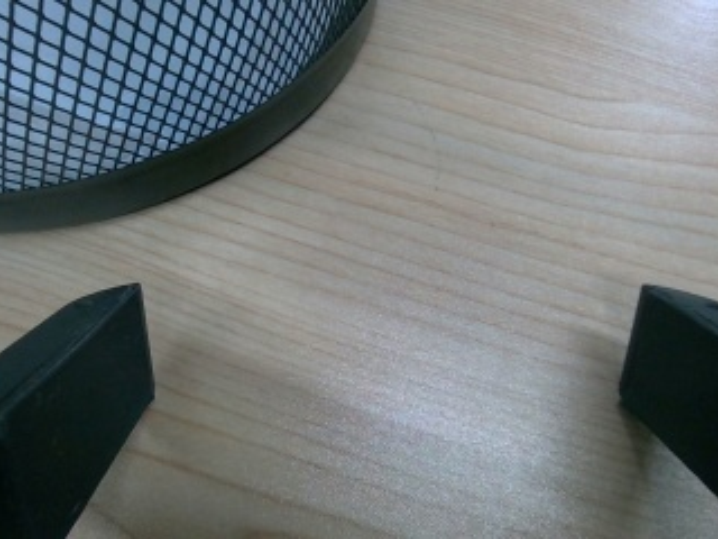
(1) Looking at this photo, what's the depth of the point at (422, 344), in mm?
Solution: 133
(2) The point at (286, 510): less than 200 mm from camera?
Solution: Yes
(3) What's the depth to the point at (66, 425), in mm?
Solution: 68
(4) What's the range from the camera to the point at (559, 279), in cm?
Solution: 14.2
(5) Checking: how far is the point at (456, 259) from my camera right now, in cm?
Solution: 14.5
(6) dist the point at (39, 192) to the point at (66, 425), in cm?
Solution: 8.6
